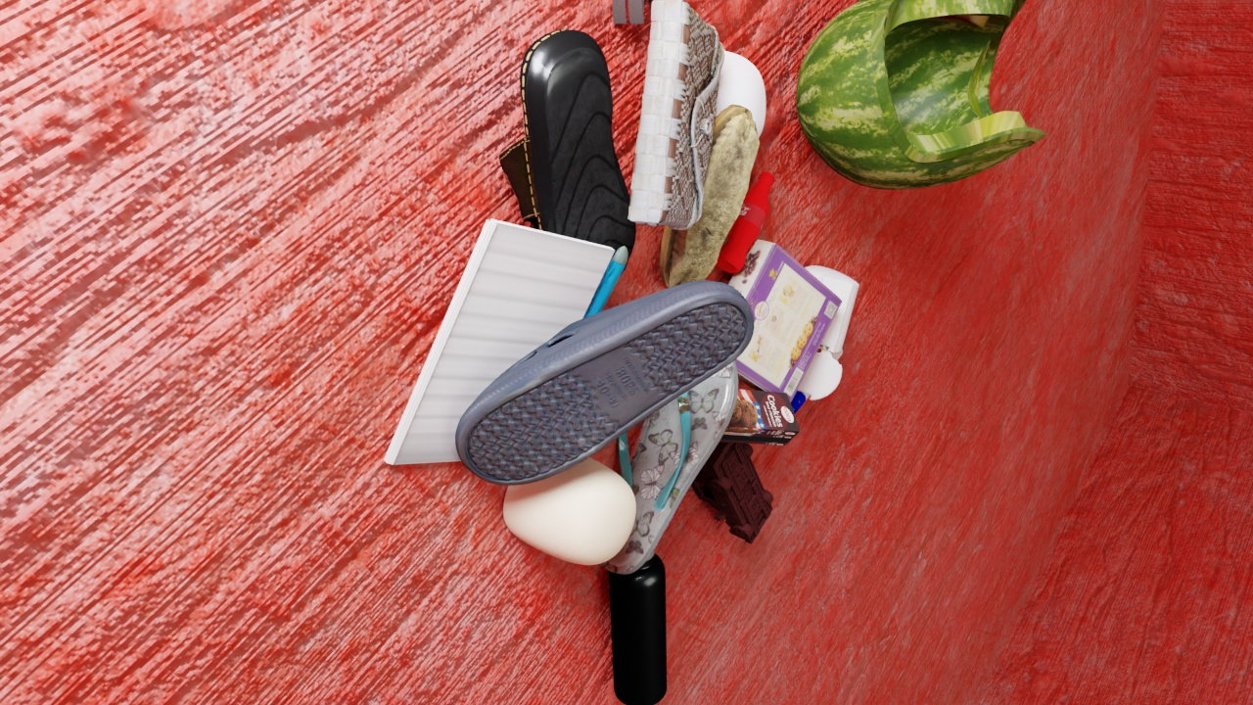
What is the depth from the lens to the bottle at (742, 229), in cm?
98.8
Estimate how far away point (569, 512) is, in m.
0.787
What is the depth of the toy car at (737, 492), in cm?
106.8
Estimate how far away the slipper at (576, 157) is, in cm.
73.7
